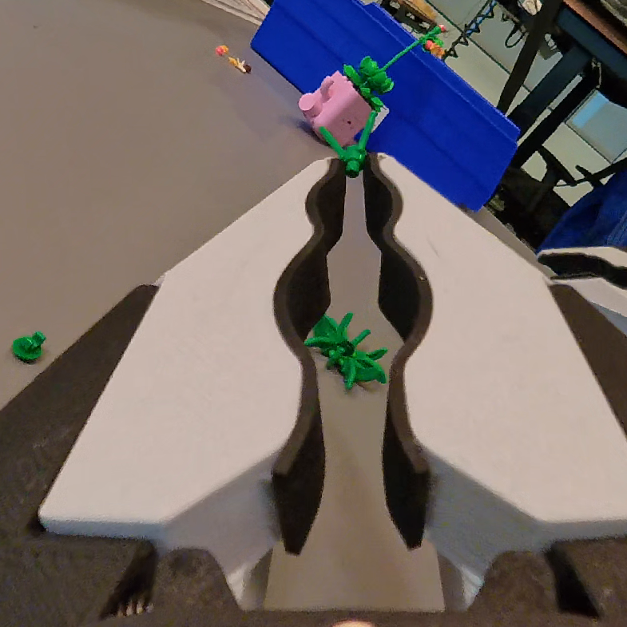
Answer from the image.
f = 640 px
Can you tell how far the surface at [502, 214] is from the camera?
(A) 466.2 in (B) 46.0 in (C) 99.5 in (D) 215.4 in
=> C
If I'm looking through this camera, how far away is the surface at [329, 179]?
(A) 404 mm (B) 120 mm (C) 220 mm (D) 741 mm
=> B
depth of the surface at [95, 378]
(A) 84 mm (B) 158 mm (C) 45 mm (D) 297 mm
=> A
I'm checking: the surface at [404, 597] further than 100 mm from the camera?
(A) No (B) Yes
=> B
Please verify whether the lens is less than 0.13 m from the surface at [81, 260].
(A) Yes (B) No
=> B
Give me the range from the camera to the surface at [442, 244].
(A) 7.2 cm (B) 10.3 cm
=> B
